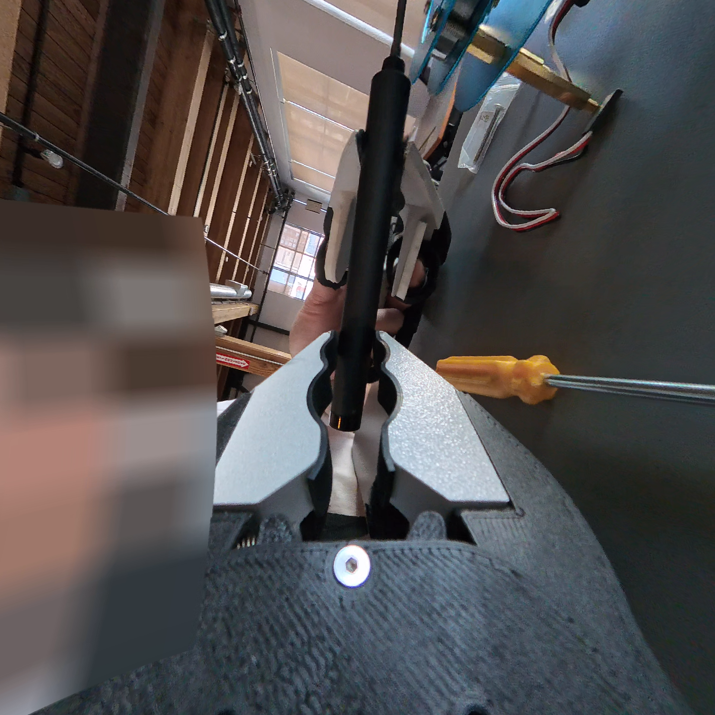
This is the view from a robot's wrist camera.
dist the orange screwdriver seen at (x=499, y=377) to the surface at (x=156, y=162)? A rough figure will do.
approx. 468 centimetres
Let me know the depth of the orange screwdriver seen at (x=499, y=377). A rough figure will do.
approx. 12 centimetres
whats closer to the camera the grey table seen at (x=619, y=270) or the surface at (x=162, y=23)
the grey table seen at (x=619, y=270)
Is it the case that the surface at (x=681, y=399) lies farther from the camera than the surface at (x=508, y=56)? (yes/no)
no
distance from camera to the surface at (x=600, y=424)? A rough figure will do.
approx. 9 centimetres
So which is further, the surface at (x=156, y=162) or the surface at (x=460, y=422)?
the surface at (x=156, y=162)
